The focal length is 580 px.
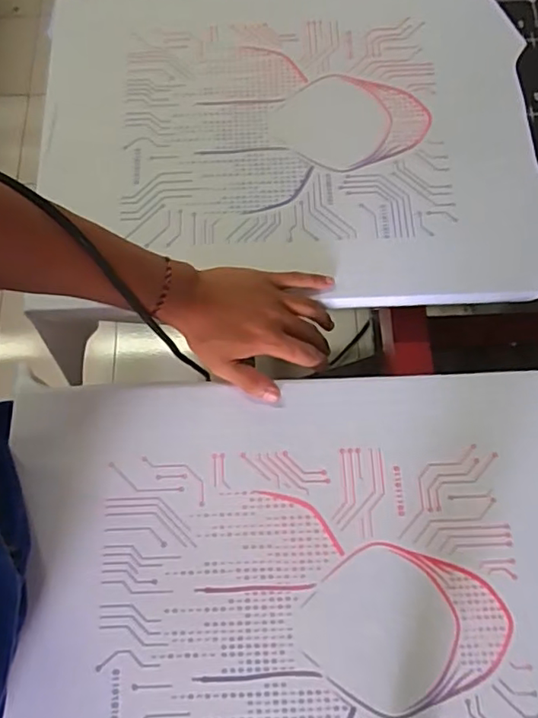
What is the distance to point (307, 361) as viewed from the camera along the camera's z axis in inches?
21.04

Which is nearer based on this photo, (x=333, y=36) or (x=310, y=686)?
(x=310, y=686)

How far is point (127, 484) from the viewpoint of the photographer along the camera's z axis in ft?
1.694

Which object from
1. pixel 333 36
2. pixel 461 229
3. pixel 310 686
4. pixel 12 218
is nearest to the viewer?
pixel 12 218

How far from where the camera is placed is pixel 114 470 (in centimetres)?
51.8

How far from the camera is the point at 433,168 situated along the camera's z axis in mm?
593

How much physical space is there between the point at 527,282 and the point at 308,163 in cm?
24.8

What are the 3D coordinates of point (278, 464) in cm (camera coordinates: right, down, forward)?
(0.8, 8.8, 51.8)

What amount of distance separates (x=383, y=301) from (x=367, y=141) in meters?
0.177

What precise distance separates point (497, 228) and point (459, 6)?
28.8cm

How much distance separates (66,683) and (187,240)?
0.394 meters

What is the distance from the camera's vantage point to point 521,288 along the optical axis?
555 millimetres

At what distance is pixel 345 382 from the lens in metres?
0.540

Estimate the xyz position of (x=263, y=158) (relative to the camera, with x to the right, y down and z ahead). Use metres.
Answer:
(-0.006, -0.217, 0.594)

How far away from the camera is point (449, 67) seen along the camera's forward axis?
0.619 metres

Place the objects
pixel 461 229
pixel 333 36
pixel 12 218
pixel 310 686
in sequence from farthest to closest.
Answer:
pixel 333 36 > pixel 461 229 > pixel 310 686 > pixel 12 218

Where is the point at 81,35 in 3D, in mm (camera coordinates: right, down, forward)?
(-220, -383, 635)

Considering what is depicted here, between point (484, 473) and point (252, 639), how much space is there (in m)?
0.238

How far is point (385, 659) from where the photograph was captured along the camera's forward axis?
48.5 centimetres

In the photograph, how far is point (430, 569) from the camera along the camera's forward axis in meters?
0.498

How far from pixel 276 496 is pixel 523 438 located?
0.730ft

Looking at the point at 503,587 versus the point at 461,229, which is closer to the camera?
the point at 503,587
